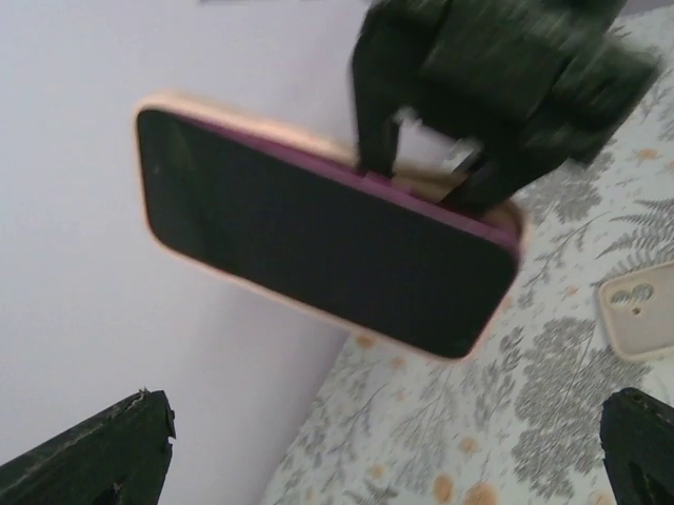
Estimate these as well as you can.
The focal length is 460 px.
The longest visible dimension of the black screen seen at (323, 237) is 14.4 centimetres.
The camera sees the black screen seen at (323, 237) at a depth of 17.0 centimetres.
